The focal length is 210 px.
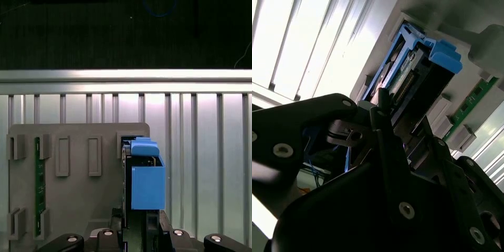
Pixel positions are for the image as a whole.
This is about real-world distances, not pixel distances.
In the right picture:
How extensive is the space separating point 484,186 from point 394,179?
62 millimetres

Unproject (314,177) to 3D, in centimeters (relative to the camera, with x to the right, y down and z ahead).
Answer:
(-40.1, 32.8, 132.7)

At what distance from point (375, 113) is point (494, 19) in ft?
0.783

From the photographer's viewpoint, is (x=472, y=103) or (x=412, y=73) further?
(x=472, y=103)

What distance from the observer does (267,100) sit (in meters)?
0.327

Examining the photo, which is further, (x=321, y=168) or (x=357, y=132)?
(x=321, y=168)

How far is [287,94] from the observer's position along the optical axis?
32.1 centimetres

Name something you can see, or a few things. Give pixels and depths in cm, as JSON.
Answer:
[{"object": "disk", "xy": [416, 68], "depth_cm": 13.0}]

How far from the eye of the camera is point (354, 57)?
0.289 m

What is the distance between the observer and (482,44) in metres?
0.144

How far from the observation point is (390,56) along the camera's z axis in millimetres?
215

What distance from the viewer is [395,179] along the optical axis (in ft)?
0.248

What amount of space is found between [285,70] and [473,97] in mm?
273

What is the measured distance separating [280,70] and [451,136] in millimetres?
279

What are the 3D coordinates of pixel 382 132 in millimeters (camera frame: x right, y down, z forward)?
(2, 3, 99)

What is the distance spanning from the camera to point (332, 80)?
12.10 inches

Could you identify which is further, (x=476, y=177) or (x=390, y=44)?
(x=390, y=44)

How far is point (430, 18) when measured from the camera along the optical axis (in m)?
0.256
